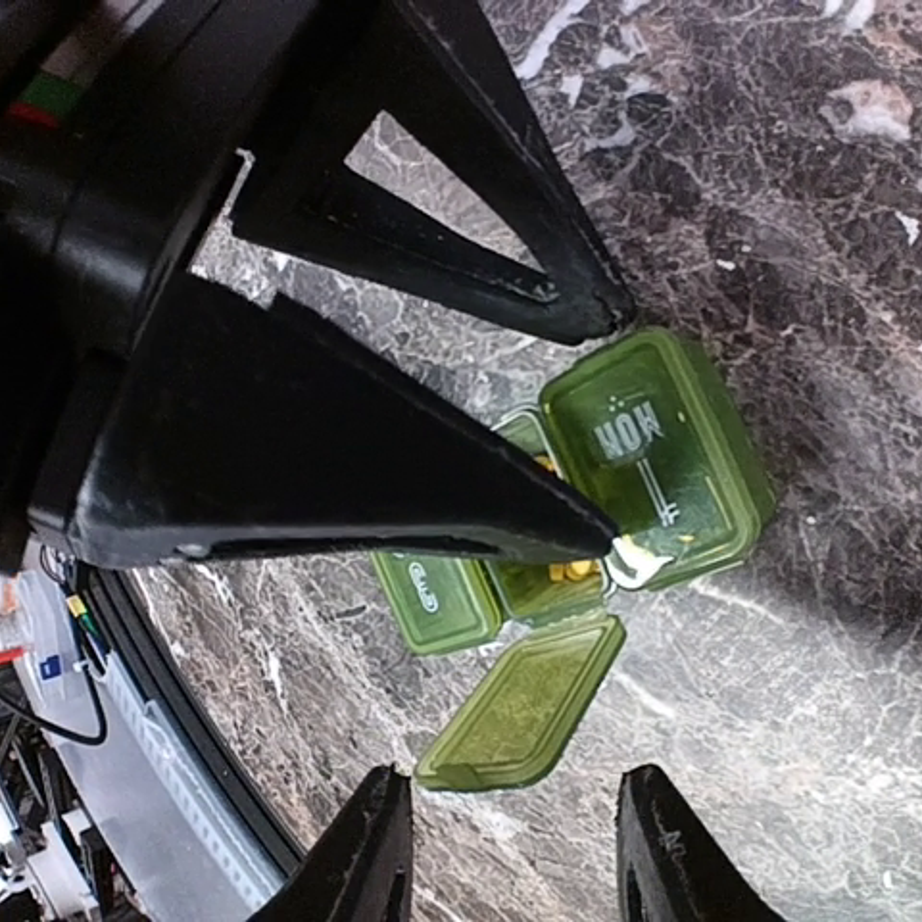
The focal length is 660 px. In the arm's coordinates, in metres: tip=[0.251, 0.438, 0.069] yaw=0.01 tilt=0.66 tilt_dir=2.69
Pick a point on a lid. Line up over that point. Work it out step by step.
Lid: pixel (511, 730)
Going straight down, the gripper lands at: (657, 661)
Error right in the picture: about -0.005 m
Error up in the picture: about 0.008 m (measured parallel to the ground, though from here the point appears below the landing spot)
Picture right, in the arm's axes = (cos(yaw), sin(yaw)) = (cos(0.01), sin(0.01)) = (1.000, 0.010)
Picture up, in the arm's axes = (-sin(yaw), cos(yaw)) = (-0.010, 1.000)
Move = error right * picture right + error up * picture up = -0.005 * (1.000, 0.010) + 0.008 * (-0.010, 1.000) = (-0.005, 0.008) m
New position = tip + move = (0.251, 0.438) + (-0.005, 0.008) = (0.246, 0.446) m
Distance to move = sqrt((-0.005)^2 + 0.008^2) = 0.009 m
Already lined up (within 0.02 m)? 0.009 < 0.02, so yes
